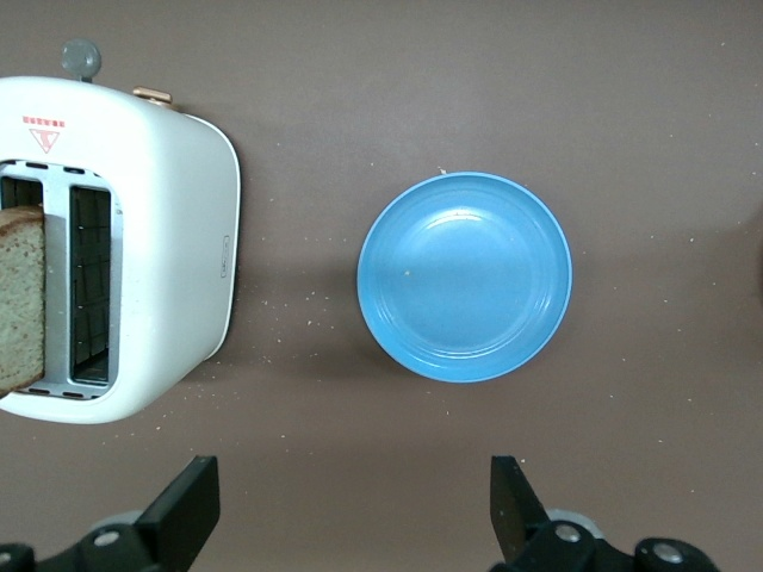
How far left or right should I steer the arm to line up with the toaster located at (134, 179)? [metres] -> 0.142 metres to the left
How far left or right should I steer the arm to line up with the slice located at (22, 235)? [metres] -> 0.203 metres to the left
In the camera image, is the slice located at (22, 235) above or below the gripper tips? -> above
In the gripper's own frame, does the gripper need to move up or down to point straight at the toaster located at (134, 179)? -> up
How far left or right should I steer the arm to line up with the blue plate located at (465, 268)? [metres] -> 0.086 metres to the right
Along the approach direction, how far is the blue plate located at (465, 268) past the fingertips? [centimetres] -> 28.6 centimetres
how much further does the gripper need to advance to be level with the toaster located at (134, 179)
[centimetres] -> 12.3 centimetres
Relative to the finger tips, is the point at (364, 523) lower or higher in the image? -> lower
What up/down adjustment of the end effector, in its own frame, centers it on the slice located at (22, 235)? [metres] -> 0.086 metres up
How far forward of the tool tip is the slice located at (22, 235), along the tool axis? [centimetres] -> 11.2 centimetres
